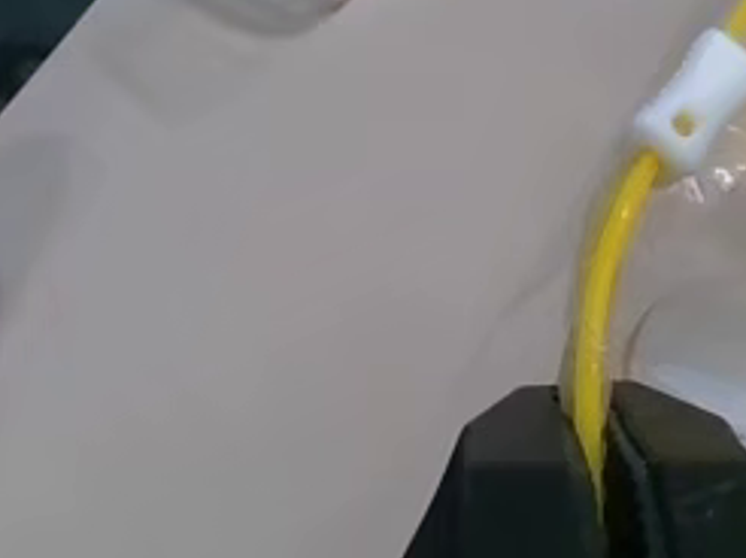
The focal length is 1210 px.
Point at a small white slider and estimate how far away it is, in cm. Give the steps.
Position in the image: (689, 104)
Edges: (658, 150), (745, 48)
Span in pixels = sqrt((745 - 658)^2 + (150 - 48)^2) = 134 px
Actual span: about 1.2 cm
Depth = focal length * actual span / span in pixels = 1210 * 1.2 / 134 = 10.8 cm
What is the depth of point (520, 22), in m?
0.350
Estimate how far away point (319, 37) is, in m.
0.416
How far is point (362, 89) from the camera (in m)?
0.380
